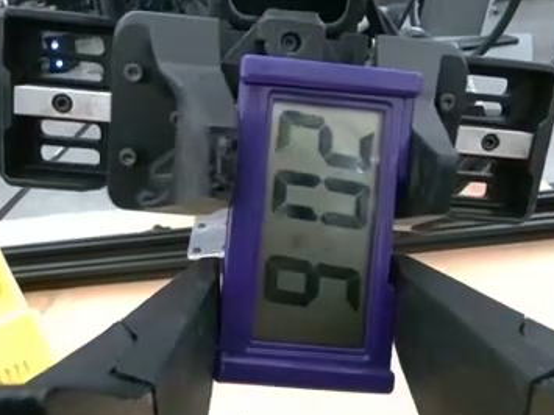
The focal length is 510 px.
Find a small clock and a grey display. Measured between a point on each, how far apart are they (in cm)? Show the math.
Small clock: at (323, 111), depth ≈ 10.0 cm
Grey display: at (320, 200), depth ≈ 10.1 cm
Gap across the image ≈ 1.8 cm
Depth gap = 10.1 - 10.0 = 0.1 cm
Total distance = √(gap across the image² + depth gap²) = √(1.8² + 0.1²) = 1.8 cm
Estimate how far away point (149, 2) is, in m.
0.903
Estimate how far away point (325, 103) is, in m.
0.100
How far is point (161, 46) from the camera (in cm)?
13.9
